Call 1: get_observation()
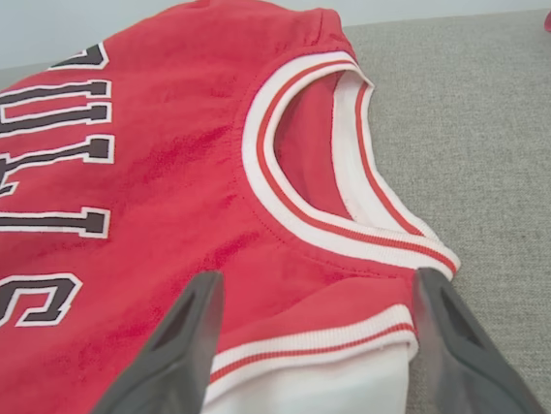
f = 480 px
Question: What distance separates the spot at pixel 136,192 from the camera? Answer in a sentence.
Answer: From where the picture was taken, the spot at pixel 136,192 is about 0.223 m away.

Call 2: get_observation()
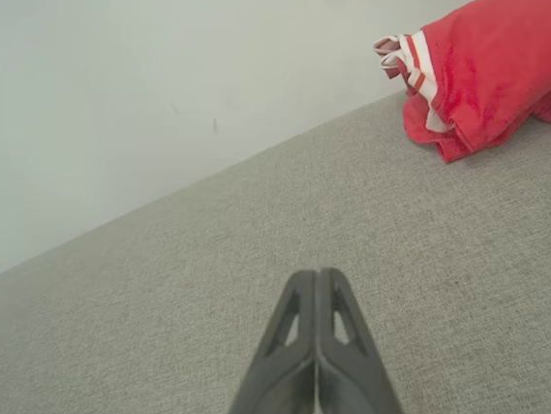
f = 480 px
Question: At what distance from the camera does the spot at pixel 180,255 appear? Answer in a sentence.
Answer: The depth at the spot at pixel 180,255 is 0.344 m.

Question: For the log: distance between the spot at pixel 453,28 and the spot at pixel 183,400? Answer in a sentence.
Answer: The distance from the spot at pixel 453,28 to the spot at pixel 183,400 is 0.258 m.

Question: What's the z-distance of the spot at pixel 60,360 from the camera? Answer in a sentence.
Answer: The spot at pixel 60,360 lies at roughly 0.302 m from the camera.

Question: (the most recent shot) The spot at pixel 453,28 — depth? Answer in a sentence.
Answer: Measured from the camera, the spot at pixel 453,28 is 0.288 m away.

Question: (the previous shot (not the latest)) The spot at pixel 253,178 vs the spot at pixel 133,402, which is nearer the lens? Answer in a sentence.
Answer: Between the spot at pixel 253,178 and the spot at pixel 133,402, the one that comes first in depth is the spot at pixel 133,402.

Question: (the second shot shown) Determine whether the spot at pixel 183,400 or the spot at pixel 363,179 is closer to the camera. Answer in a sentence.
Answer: Out of the spot at pixel 183,400 and the spot at pixel 363,179, closest to the camera is the spot at pixel 183,400.

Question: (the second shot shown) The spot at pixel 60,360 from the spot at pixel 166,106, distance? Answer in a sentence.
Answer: The direct distance between the spot at pixel 60,360 and the spot at pixel 166,106 works out to 0.387 m.

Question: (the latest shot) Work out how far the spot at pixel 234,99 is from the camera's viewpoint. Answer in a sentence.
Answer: Measured from the camera, the spot at pixel 234,99 is 0.616 m away.

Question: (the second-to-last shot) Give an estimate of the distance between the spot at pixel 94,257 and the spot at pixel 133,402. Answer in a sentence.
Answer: The direct distance between the spot at pixel 94,257 and the spot at pixel 133,402 works out to 0.147 m.

